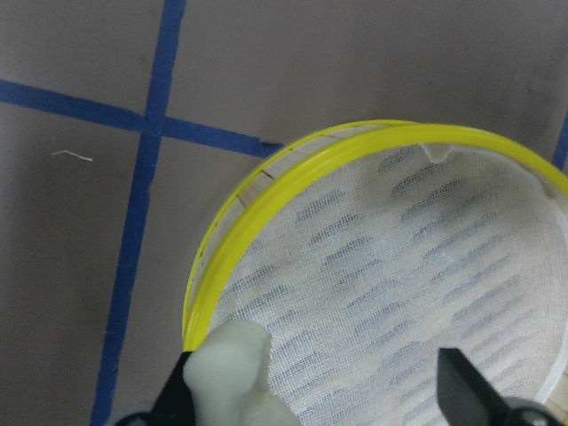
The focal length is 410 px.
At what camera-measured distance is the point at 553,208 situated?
214 millimetres

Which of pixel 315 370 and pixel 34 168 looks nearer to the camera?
pixel 34 168

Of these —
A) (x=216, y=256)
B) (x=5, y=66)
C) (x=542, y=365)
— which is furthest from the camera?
(x=542, y=365)

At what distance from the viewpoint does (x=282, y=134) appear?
223 mm

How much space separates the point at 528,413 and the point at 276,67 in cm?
18.2

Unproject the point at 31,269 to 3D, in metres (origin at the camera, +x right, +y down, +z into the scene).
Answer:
(-0.132, 0.029, 0.210)

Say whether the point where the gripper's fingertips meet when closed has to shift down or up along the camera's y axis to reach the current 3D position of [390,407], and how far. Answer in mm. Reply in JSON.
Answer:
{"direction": "down", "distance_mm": 56}

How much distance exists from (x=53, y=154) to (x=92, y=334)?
0.097 meters

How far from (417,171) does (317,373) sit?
0.121 m

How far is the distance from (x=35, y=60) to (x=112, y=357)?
0.157m

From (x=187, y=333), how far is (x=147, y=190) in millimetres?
81

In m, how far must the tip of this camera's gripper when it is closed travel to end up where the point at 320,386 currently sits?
0.076

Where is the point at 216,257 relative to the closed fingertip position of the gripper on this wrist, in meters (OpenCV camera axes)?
(-0.041, -0.040, 0.007)

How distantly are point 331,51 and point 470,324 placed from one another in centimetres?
17.5

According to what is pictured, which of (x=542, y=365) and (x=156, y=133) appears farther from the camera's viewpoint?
(x=542, y=365)

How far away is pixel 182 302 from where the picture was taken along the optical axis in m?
0.230

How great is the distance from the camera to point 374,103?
230 mm

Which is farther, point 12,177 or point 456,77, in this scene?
point 456,77

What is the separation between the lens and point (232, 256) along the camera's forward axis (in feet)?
0.545

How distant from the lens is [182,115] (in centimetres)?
21.1

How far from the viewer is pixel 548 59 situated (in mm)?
247

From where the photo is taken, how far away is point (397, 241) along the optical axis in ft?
0.717

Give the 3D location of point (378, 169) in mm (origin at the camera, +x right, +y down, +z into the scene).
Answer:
(45, -22, 206)

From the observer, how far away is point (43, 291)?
213 mm

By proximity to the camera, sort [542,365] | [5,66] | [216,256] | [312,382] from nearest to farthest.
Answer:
[216,256], [5,66], [312,382], [542,365]

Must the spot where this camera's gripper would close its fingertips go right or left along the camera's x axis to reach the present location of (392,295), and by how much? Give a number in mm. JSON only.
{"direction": "right", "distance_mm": 46}

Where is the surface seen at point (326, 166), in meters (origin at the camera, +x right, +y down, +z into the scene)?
(0.016, -0.019, 0.167)
